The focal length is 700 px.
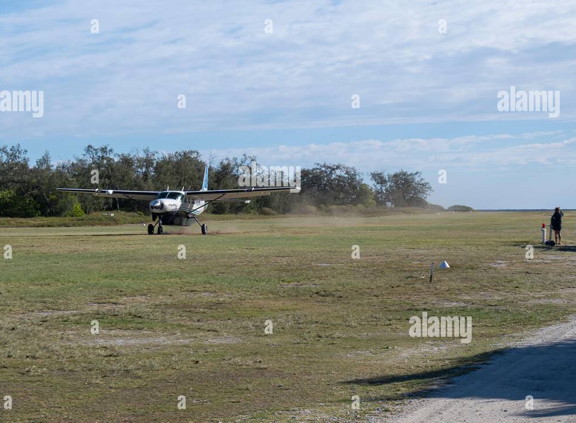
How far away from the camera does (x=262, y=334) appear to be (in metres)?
12.3

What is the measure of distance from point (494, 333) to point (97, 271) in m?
13.9

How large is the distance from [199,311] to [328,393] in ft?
23.3

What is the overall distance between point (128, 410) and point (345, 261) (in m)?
18.7

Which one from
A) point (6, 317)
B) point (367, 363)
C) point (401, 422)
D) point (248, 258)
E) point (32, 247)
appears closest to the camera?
point (401, 422)

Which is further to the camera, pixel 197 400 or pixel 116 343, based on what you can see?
pixel 116 343

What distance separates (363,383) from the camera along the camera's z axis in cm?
866

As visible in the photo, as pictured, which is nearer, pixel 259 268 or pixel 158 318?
pixel 158 318

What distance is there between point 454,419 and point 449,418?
0.07m

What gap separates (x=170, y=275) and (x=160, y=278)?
0.81 metres

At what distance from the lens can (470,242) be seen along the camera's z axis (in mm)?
36939

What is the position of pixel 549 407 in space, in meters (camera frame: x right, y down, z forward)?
(2.61, 1.96, 7.12)

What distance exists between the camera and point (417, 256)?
27.6 meters

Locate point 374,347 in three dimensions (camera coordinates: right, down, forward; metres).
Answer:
(1.35, 2.14, 11.09)

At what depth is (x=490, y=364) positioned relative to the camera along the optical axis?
946 cm

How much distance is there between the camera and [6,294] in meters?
16.8

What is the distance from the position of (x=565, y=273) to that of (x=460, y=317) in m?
9.01

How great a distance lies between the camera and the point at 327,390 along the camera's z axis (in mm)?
8287

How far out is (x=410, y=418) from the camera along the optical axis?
273 inches

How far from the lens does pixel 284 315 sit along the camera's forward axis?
1441 cm

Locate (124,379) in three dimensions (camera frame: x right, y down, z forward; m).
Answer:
(-2.09, 2.15, 8.93)

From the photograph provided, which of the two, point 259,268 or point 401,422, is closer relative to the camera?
point 401,422

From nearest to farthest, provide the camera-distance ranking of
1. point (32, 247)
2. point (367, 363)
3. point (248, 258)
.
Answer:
point (367, 363) < point (248, 258) < point (32, 247)
